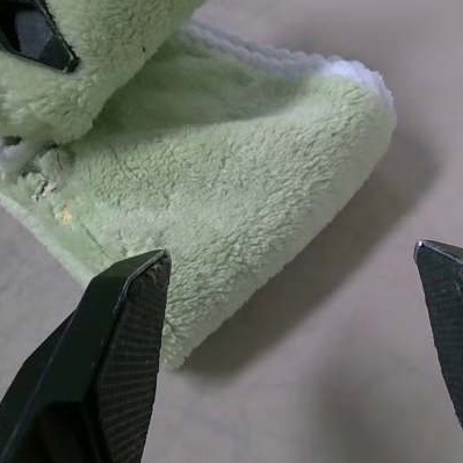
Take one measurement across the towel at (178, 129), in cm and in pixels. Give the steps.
True size ≈ 9.9 cm
Opposite edges: (47, 0), (300, 249)
Apparent size = √((300 − 47)² + (249 − 0)²) = 355 px
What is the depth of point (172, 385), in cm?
13.5
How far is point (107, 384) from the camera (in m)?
0.064
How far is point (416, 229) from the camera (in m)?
0.155
